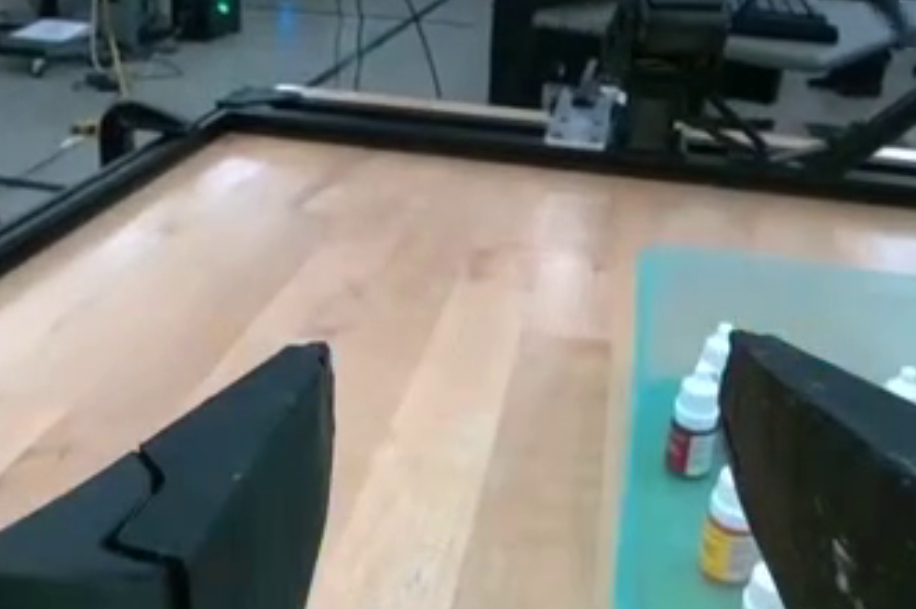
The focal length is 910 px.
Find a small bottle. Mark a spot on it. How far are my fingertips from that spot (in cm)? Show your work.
Where the fingertips would meet: at (521, 361), depth: about 11.0 cm
Small bottle: at (693, 412), depth: about 37.2 cm
Ahead = object depth - fingertip depth = 37.2 - 11.0 = 26.2 cm
Right of the fingertips: about 9.5 cm
Down from the fingertips: about 6.7 cm
Distance = sqrt(ahead^2 + right^2 + down^2) = sqrt(26.2^2 + 9.5^2 + 6.7^2) = 28.7 cm
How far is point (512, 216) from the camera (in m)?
0.656
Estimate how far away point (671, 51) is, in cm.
71.5
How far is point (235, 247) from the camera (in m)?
0.581
